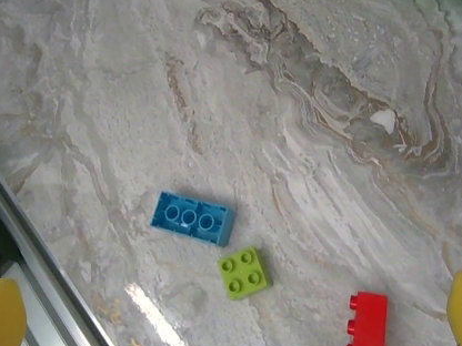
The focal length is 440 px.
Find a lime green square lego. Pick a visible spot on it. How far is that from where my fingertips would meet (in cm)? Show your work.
Where the fingertips would meet: pixel (236, 295), depth ≈ 9.3 cm
Lime green square lego: pixel (243, 272), depth ≈ 33.0 cm
Ahead = object depth - fingertip depth = 33.0 - 9.3 = 23.7 cm
Right of the fingertips ≈ 0.8 cm
Down from the fingertips ≈ 7.2 cm
Straight-line distance = √(ahead² + right² + down²) = √(23.7² + 0.8² + 7.2²) = 24.8 cm
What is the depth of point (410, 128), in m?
0.350
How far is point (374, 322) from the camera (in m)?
0.279
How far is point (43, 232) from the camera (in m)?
0.422
